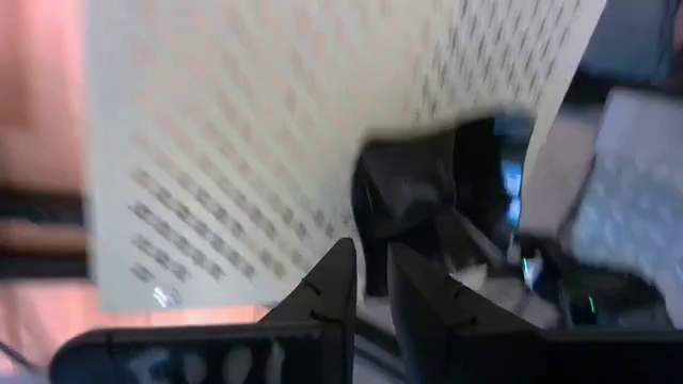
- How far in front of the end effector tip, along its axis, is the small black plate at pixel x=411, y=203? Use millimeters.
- 45 mm.
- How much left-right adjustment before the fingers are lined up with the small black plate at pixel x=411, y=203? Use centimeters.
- Right 1.9 cm.
